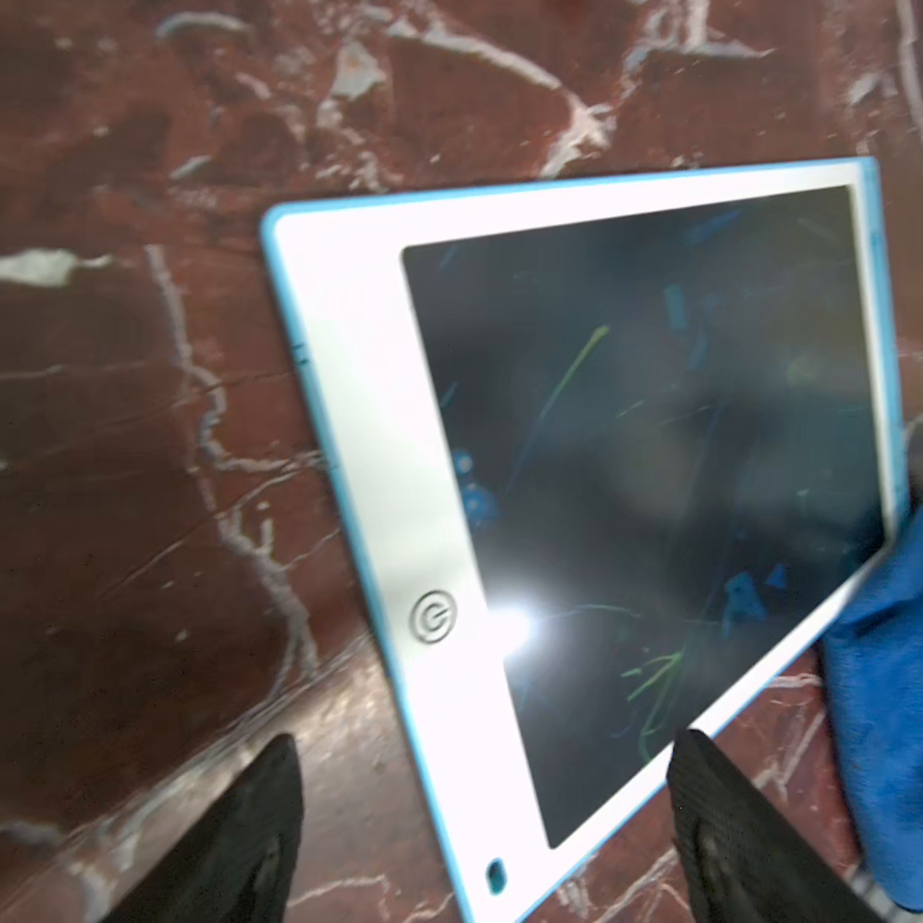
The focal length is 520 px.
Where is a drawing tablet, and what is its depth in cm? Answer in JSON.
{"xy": [598, 373], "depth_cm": 16.6}
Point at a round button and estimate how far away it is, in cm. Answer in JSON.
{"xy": [434, 613], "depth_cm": 13.8}
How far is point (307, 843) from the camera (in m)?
0.123
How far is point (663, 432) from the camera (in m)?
0.182
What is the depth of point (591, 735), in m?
0.168
